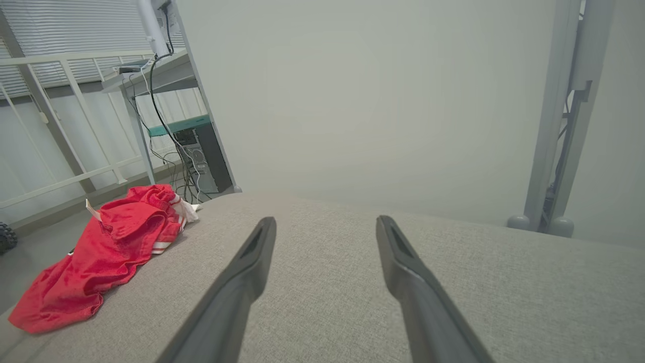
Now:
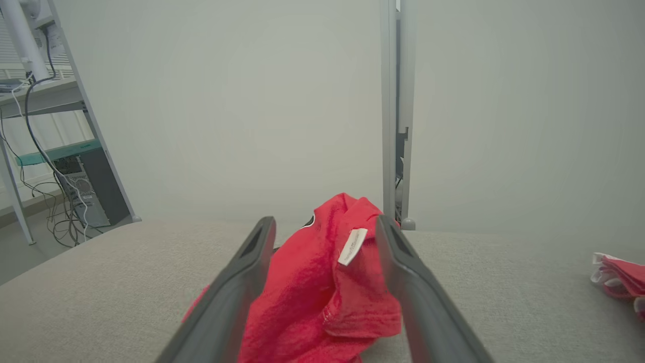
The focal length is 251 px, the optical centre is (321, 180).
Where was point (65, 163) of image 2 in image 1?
[184, 135]
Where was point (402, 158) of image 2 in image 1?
[572, 128]
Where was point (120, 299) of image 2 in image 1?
[205, 286]
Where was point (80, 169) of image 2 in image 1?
[196, 141]
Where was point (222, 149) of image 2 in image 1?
[319, 120]
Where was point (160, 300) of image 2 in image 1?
hidden
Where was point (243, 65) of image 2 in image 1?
[348, 14]
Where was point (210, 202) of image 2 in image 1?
[303, 178]
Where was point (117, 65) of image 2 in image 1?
[220, 34]
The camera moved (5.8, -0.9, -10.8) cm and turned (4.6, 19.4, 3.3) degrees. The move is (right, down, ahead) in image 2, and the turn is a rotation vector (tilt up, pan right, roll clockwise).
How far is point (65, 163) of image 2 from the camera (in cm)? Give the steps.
In image 1: (184, 135)
Lens distortion: too large to triangulate
Depth ≈ 109.3 cm
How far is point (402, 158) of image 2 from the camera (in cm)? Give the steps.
In image 1: (572, 128)
Lens distortion: too large to triangulate
Depth ≈ 66.8 cm
